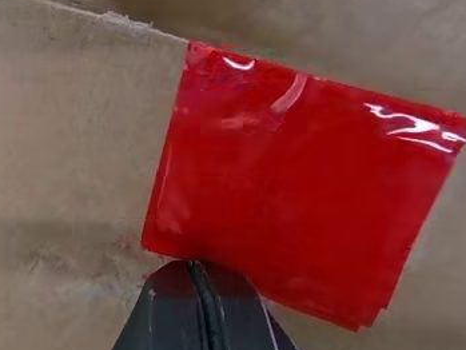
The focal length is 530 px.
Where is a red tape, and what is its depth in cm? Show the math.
Position in the image: (298, 201)
Edge pixels: (162, 155), (421, 226)
Size in the image = √((421 − 162)² + (226 − 155)²) = 269 px
True size ≈ 4.4 cm
Distance = focal length × true size / size in the image = 530 × 4.4 / 269 = 8.7 cm
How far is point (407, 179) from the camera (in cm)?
8.2
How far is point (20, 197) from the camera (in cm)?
10.2
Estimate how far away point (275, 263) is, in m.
0.092
